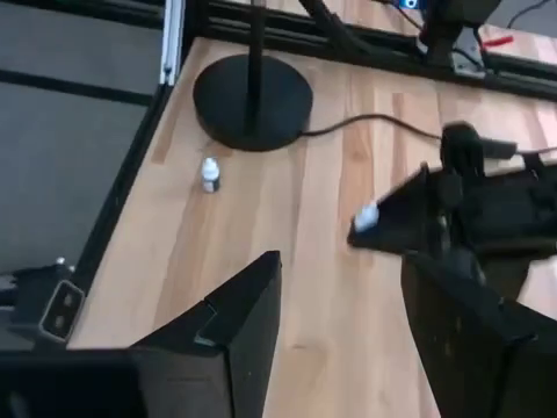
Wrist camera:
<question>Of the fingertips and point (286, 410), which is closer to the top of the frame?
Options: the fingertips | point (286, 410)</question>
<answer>the fingertips</answer>
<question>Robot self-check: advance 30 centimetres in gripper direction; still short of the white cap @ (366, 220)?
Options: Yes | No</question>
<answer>No</answer>
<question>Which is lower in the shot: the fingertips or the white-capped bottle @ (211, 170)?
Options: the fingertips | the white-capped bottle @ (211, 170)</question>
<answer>the fingertips</answer>
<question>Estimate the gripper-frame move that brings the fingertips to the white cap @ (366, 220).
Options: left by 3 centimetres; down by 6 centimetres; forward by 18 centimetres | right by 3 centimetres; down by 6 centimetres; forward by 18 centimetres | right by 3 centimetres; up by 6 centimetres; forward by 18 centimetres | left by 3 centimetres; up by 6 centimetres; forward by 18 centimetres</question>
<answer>right by 3 centimetres; down by 6 centimetres; forward by 18 centimetres</answer>
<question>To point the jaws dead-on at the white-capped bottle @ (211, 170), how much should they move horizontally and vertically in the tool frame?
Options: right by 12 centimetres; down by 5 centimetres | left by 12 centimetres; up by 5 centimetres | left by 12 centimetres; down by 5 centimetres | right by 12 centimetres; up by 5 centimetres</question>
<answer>left by 12 centimetres; down by 5 centimetres</answer>
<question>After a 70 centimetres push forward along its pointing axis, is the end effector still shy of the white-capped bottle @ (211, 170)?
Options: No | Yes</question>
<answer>No</answer>
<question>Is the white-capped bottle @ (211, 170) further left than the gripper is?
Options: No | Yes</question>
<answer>Yes</answer>
